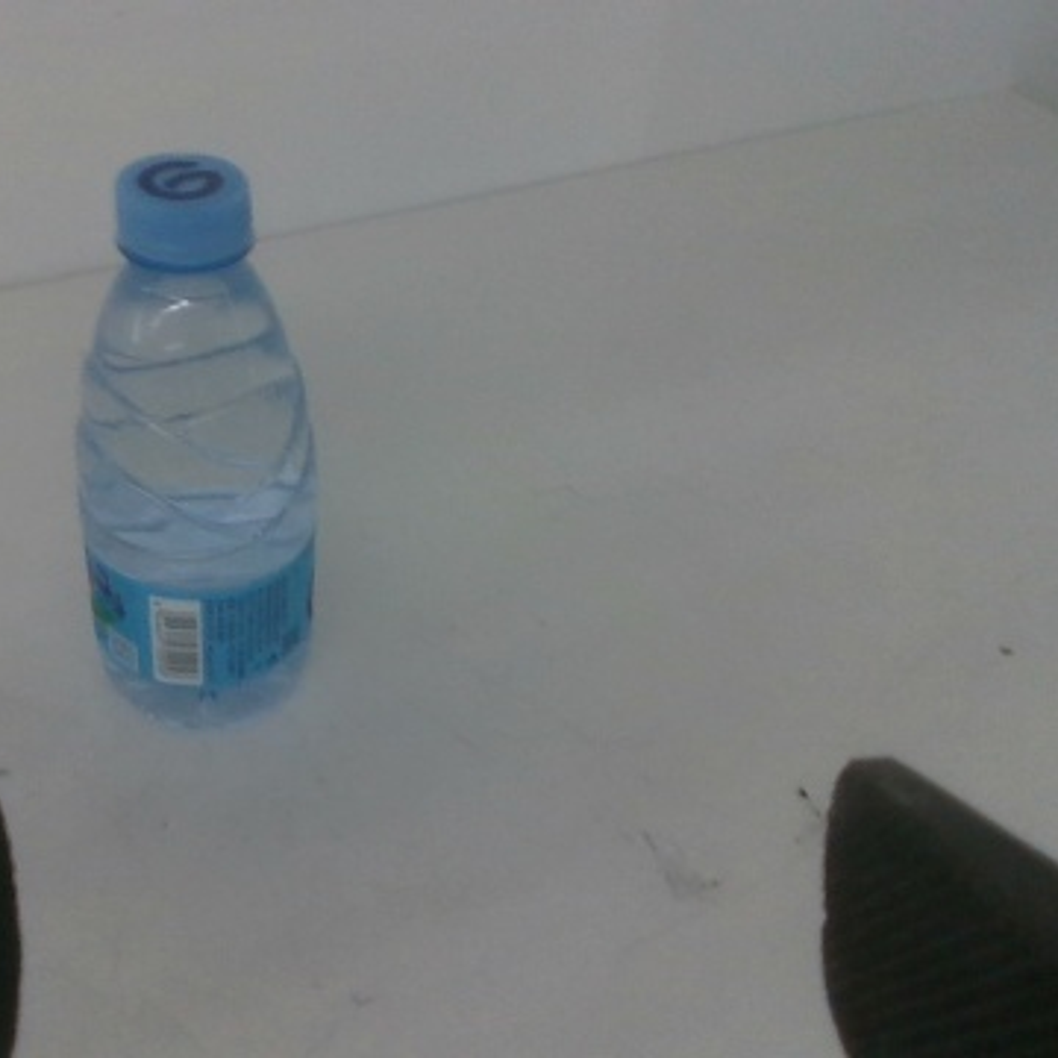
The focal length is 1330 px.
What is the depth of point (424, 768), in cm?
40.5
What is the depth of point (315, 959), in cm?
35.5
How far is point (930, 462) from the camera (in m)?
0.537
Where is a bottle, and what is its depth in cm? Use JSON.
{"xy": [195, 468], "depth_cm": 33.5}
